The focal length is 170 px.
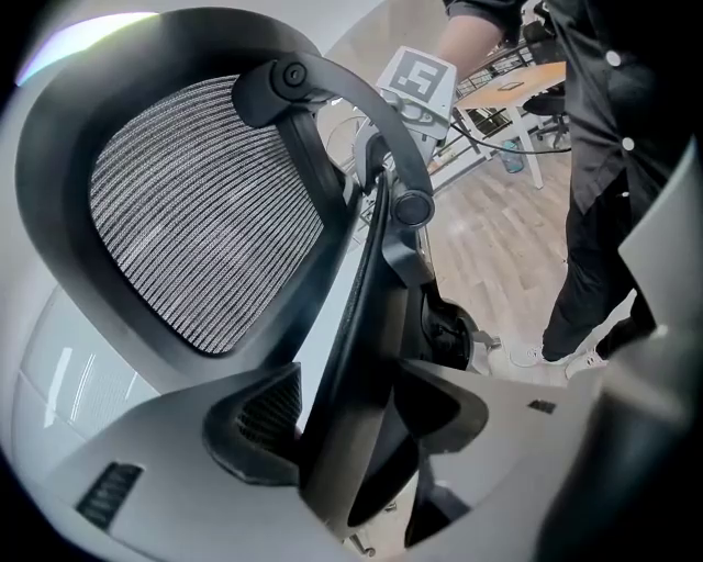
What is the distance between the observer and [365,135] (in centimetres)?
19.1

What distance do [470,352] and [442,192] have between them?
1930mm

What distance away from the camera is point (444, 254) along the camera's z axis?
1.16 m

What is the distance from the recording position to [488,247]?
35.28 inches

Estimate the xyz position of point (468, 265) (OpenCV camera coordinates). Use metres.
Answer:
(0.759, -0.101, 0.954)

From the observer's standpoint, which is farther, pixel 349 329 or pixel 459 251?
pixel 459 251

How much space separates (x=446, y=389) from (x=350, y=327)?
5.8 cm

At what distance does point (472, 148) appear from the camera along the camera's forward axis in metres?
1.34

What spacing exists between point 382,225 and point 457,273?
1.08 metres

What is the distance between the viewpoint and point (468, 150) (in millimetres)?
1427

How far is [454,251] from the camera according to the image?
1101 mm

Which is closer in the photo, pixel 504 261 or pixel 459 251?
pixel 504 261

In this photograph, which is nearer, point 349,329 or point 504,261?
point 349,329

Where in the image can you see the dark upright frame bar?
(363, 329)

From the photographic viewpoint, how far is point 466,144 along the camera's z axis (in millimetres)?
1394

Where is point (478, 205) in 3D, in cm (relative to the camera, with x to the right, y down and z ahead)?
(105.1, -62.6, 112.1)

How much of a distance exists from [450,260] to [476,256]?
0.18 metres

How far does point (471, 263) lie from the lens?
93.9cm
